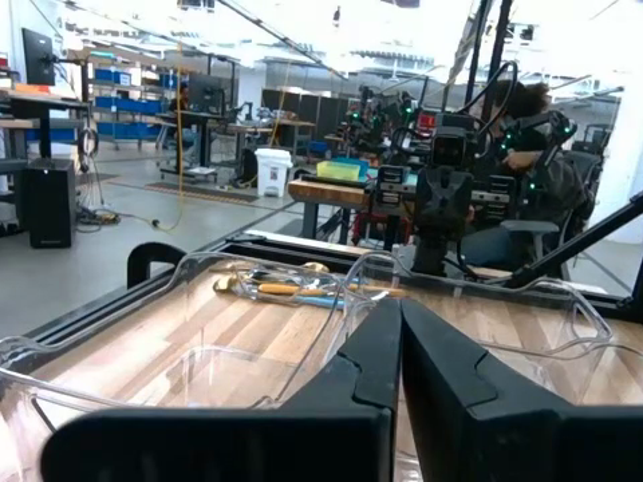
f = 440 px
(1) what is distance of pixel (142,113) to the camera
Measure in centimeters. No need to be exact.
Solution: Approximately 564 centimeters.
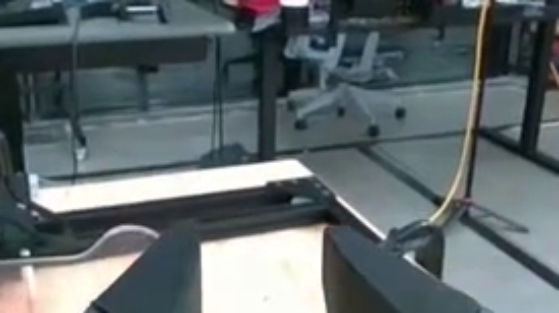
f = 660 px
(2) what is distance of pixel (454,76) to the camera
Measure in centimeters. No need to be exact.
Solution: Approximately 400 centimeters.
